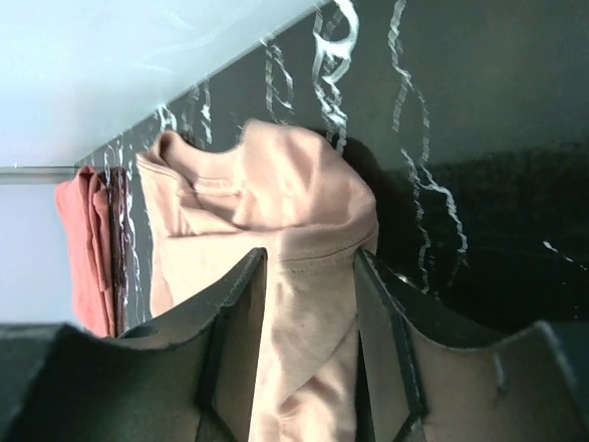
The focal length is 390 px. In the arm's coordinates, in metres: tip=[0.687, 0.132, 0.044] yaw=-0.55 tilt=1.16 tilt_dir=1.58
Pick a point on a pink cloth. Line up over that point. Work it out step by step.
Pink cloth: pixel (280, 193)
Going straight down, the gripper lands at: (310, 256)
Error right in the image ≈ -0.038 m
Error up in the image ≈ 0.026 m
Image right, in the arm's axes = (cos(yaw), sin(yaw)) = (cos(-0.55), sin(-0.55)) = (0.853, -0.523)
Image up, in the arm's axes = (-sin(yaw), cos(yaw)) = (0.523, 0.853)
Move = error right * image right + error up * image up = -0.038 * (0.853, -0.523) + 0.026 * (0.523, 0.853) = (-0.019, 0.042) m
Goal = tip + move = (0.687, 0.132) + (-0.019, 0.042) = (0.668, 0.174) m
Distance to move = sqrt((-0.019)^2 + 0.042^2) = 0.046 m
Lined up already (within 0.02 m)? 0.046 >= 0.02, so no
